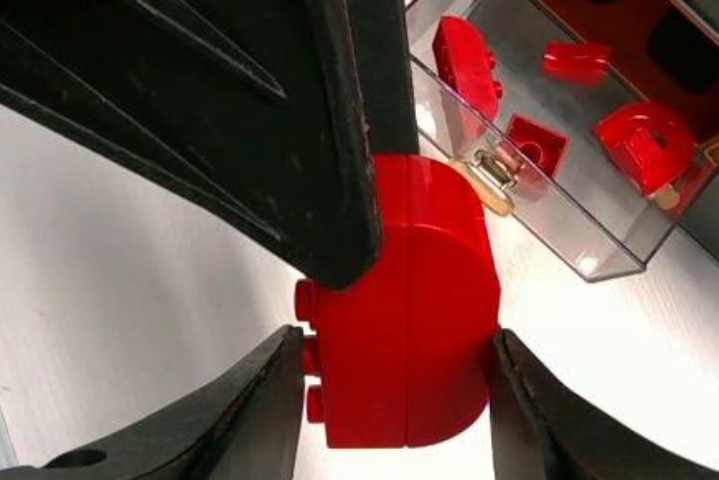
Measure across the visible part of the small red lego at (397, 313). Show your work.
True size ≈ 6.8 cm
Endpoints: (397, 155), (397, 446)
Size in the image = 446 - 155 = 291 px
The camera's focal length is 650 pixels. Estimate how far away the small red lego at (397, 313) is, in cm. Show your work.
Distance = focal length * true size / size in the image = 650 * 6.8 / 291 = 15.2 cm
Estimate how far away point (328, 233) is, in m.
0.115
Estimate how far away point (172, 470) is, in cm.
7.0
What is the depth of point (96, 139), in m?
0.100
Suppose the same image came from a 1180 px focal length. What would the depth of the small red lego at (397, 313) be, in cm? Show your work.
Distance = focal length * true size / size in the image = 1180 * 6.8 / 291 = 27.6 cm
